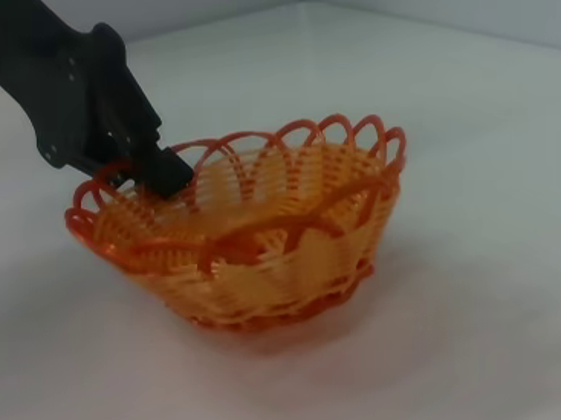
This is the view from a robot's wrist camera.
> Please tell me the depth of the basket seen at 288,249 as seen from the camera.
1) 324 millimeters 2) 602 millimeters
1)
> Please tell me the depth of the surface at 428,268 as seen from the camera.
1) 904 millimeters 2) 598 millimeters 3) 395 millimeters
3)
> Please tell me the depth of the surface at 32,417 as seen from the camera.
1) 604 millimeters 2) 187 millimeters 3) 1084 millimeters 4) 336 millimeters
4)
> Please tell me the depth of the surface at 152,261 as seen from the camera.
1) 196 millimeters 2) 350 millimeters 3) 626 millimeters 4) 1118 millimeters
2)
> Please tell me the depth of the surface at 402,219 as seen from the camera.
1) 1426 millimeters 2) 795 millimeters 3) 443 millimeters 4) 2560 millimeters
3)
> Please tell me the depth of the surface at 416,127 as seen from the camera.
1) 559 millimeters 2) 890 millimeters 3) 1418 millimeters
1)
